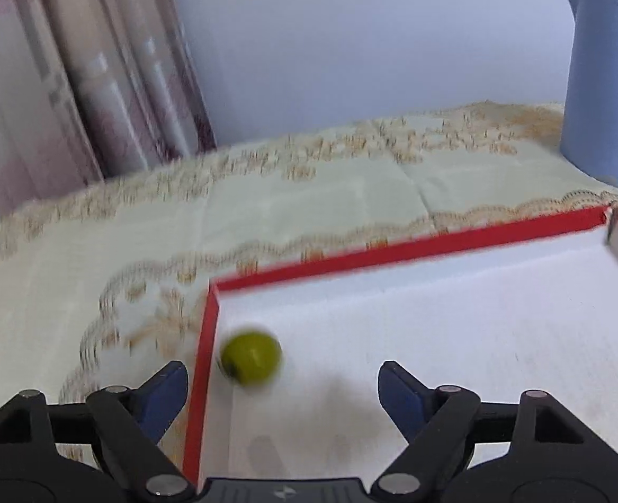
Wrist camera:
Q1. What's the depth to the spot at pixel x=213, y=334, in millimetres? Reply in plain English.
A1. In camera coordinates, the spot at pixel x=213, y=334 has a depth of 233 mm.

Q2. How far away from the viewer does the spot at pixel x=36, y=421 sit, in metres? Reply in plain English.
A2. The spot at pixel x=36, y=421 sits 0.070 m from the camera.

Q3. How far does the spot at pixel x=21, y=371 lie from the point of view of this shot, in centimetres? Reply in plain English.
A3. The z-distance from the camera to the spot at pixel x=21, y=371 is 25.6 cm.

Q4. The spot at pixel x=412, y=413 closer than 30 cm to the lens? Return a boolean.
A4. true

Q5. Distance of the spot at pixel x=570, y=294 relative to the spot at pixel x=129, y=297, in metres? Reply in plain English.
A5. The estimated distance from the spot at pixel x=570, y=294 to the spot at pixel x=129, y=297 is 0.345 m.

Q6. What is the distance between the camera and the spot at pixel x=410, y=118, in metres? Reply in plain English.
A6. The camera is separated from the spot at pixel x=410, y=118 by 0.526 m.

